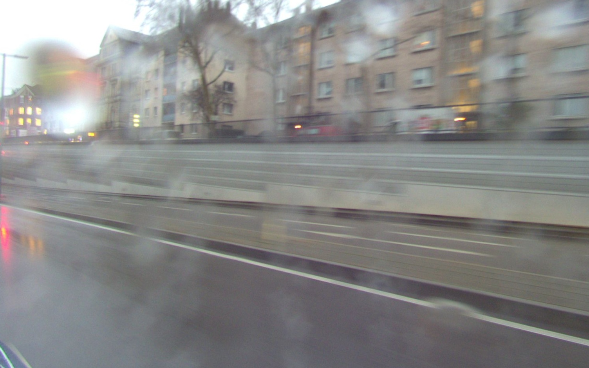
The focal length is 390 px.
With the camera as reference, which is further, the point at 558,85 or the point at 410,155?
the point at 558,85

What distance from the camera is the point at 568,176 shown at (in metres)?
10.9

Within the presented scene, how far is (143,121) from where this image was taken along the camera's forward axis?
170 feet

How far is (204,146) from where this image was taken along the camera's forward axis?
79.8 feet

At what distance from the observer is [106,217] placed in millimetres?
11220

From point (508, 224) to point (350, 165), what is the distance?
21.9 feet

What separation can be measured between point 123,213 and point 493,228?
11602 millimetres

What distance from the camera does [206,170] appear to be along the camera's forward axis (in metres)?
24.2

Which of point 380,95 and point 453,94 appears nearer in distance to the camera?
point 453,94

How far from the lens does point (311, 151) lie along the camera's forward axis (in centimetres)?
1803

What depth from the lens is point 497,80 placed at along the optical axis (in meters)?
25.0

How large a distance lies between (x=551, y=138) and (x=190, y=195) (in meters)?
20.2

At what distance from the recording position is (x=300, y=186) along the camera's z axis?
60.5 feet

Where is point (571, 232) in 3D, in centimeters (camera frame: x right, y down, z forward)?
(757, 130, 1034)

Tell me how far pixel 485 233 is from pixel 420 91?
18686 millimetres

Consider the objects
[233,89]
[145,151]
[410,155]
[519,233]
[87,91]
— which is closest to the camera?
[519,233]

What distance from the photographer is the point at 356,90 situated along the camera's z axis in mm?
33512

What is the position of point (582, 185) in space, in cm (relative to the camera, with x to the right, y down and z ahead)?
(819, 4, 1069)

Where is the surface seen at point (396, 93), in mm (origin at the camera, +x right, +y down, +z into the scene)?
(8111, -6999, 30349)

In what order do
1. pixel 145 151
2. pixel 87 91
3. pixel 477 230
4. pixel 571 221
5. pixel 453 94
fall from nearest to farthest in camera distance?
1. pixel 571 221
2. pixel 477 230
3. pixel 453 94
4. pixel 145 151
5. pixel 87 91

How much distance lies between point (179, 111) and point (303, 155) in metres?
41.4

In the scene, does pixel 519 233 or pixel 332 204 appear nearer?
pixel 519 233

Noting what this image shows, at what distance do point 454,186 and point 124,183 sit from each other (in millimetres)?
27286
